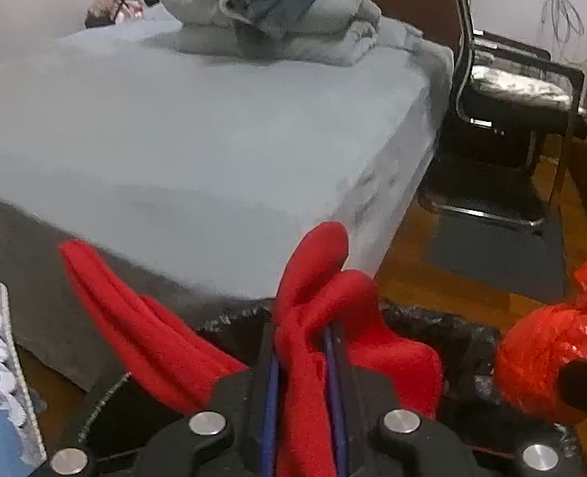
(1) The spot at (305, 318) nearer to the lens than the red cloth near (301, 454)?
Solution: no
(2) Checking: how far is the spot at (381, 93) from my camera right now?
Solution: 115.1 centimetres
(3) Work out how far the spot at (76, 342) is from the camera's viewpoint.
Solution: 72.5 centimetres
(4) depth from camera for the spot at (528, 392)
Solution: 15.1 centimetres
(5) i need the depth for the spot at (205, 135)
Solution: 81.3 centimetres
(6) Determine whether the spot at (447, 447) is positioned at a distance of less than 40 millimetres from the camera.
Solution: no
